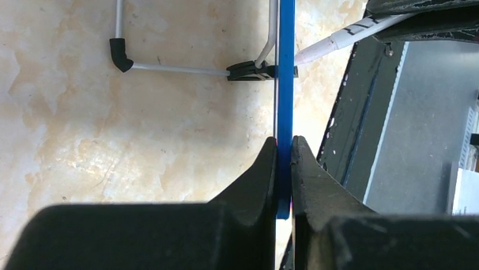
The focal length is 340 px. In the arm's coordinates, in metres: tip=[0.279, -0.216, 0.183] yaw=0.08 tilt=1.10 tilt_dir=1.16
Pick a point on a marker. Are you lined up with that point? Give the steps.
Marker: at (370, 25)
Spot straight below the gripper: (143, 130)
Offset right in the image ≈ 0.058 m
Offset up in the image ≈ 0.062 m
Image right, in the arm's axes = (cos(yaw), sin(yaw)) = (cos(0.08), sin(0.08)) = (0.997, 0.080)
Image up, in the arm's axes = (-sin(yaw), cos(yaw)) = (-0.080, 0.997)
Move = offset right × image right + offset up × image up = 0.058 × (0.997, 0.080) + 0.062 × (-0.080, 0.997) = (0.053, 0.066) m
Target = tip + move = (0.279, -0.216) + (0.053, 0.066) = (0.332, -0.150) m
Length of the move = √(0.053² + 0.066²) = 0.085 m
Lined up (within 0.02 m)? 0.085 ≥ 0.02, so no
